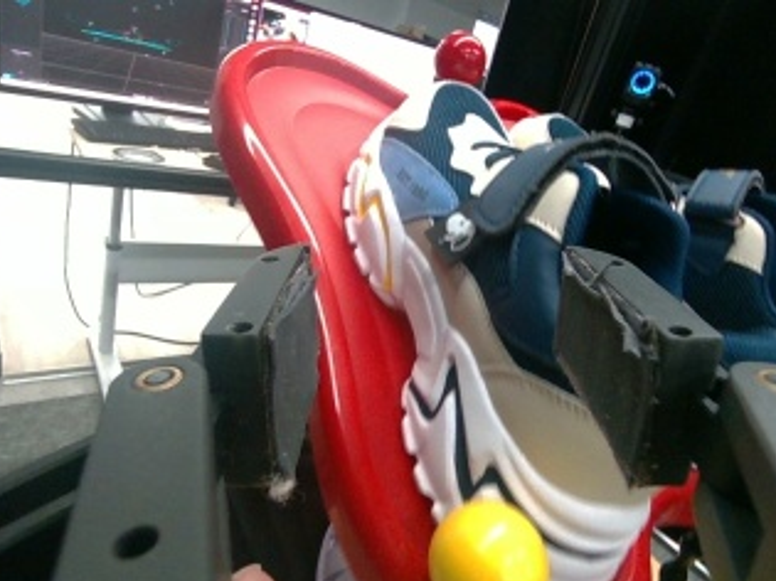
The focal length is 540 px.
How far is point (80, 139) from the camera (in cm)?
121.4
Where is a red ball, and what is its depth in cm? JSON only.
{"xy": [459, 50], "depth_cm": 31.3}
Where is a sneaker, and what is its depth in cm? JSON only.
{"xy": [503, 436], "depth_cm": 16.3}
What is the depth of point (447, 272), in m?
0.18
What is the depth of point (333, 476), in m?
0.17
